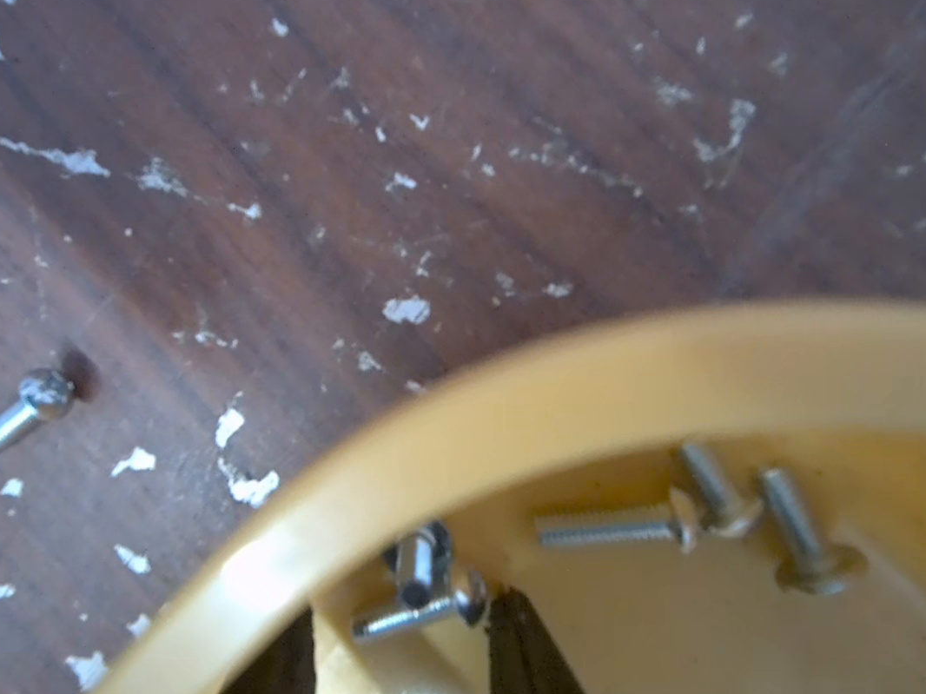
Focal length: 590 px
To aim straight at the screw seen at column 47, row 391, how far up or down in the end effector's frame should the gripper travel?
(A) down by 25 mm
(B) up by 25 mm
B
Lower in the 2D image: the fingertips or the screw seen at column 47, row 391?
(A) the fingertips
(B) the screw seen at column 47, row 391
A
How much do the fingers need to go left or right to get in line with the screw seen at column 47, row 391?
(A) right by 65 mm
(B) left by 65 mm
B
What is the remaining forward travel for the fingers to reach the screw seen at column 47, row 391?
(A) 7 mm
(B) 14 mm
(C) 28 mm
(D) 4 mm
C
